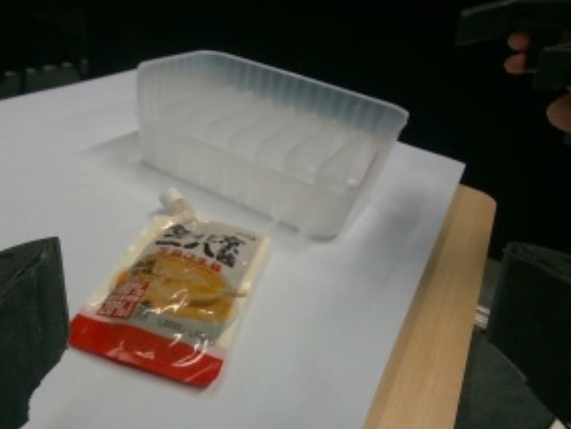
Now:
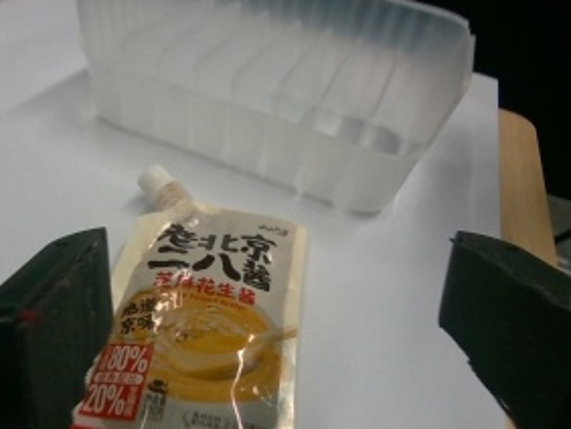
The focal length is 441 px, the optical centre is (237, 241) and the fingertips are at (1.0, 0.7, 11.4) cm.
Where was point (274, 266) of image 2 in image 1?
[240, 255]
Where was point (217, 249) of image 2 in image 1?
[203, 240]
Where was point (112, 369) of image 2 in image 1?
[121, 293]
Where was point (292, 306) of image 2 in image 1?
[247, 280]
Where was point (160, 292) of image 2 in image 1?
[160, 257]
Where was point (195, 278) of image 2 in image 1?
[183, 252]
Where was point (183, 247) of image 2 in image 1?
[181, 236]
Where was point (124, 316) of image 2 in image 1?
[134, 268]
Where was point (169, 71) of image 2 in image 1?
[190, 131]
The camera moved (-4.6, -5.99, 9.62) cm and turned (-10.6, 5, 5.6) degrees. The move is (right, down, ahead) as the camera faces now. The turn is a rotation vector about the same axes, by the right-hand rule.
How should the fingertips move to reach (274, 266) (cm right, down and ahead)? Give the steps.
Same point in image 1: (240, 255)
Lens distortion: small
Corrected for the turn = (240, 255) rotated by (10.6, -5, -5.6) degrees = (199, 174)
Disparity in y = 174 - 266 = -92 px
Pixels from centre = 174 - 241 = -67 px
Depth = (focal length × move down - pixels from centre × move ahead) / disparity = (441 × (-5.99) - (-67) × 9.62) / (-92) = (-2641.59 - (-644.54)) / (-92) = -1997.05 / (-92) = 21.7 cm
Right of the camera = (x - centre x) × depth / focal length = (274 - 237) × 21.7 / 441 = 1.8 cm
Down from the camera = (y - centre y) × depth / focal length = (266 - 241) × 21.7 / 441 = 1.2 cm
Offset = (right, down, depth) - fingertips = (1.8, 1.2, 21.7) - (1.0, 0.7, 11.4) = (0.8, 0.5, 10.3) cm
Would the fingertips close on that exact spot? no
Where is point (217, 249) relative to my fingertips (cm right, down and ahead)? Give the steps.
Same point in image 1: (203, 240)
Lens distortion: small
Corrected for the turn = (203, 240) rotated by (10.6, -5, -5.6) degrees = (159, 162)
Disparity in y = 162 - 249 = -87 px
Pixels from centre = 162 - 241 = -79 px
Depth = (focal length × move down - pixels from centre × move ahead) / disparity = (441 × (-5.99) - (-79) × 9.62) / (-87) = (-2641.59 - (-759.98)) / (-87) = -1881.61 / (-87) = 21.6 cm
Right of the camera = (x - centre x) × depth / focal length = (217 - 237) × 21.6 / 441 = -1.0 cm
Down from the camera = (y - centre y) × depth / focal length = (249 - 241) × 21.6 / 441 = 0.4 cm
Offset = (right, down, depth) - fingertips = (-1.0, 0.4, 21.6) - (1.0, 0.7, 11.4) = (-2.0, -0.3, 10.2) cm
Would the fingertips close on that exact spot? no
